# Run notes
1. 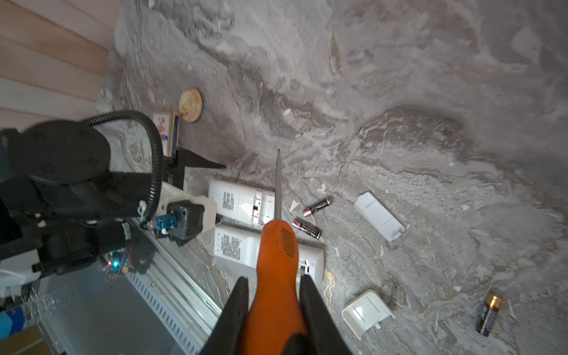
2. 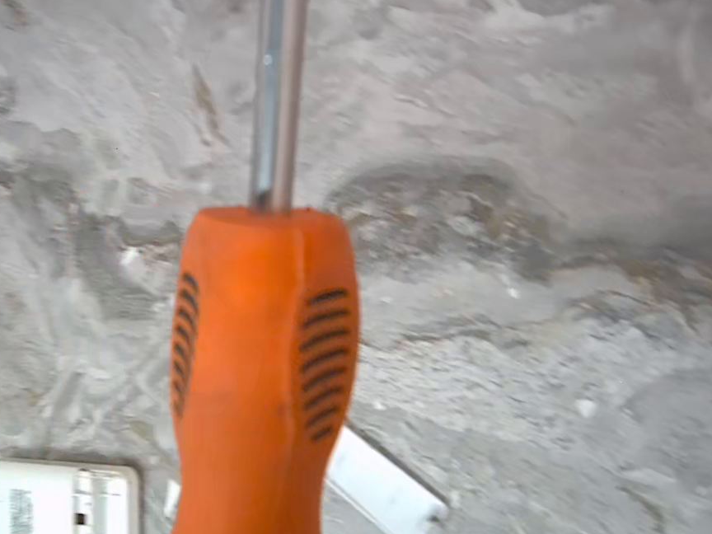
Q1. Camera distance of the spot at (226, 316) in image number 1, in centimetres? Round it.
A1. 6 cm

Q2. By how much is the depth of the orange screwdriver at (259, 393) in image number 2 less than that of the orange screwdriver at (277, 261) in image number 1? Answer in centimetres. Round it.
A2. 3 cm

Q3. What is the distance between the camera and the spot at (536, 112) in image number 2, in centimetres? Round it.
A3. 25 cm

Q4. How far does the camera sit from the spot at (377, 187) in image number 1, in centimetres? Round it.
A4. 25 cm

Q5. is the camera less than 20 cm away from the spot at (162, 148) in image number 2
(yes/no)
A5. no

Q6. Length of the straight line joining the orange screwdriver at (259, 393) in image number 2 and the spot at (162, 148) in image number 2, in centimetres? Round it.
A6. 29 cm

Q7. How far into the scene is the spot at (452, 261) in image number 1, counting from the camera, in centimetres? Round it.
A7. 22 cm

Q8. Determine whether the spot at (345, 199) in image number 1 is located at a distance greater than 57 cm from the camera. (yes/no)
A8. no

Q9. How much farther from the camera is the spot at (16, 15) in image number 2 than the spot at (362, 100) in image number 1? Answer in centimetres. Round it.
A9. 13 cm

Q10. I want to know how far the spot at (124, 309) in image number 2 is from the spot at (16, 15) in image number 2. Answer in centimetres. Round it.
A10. 25 cm

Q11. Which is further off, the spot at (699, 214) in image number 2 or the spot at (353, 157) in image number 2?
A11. the spot at (353, 157) in image number 2

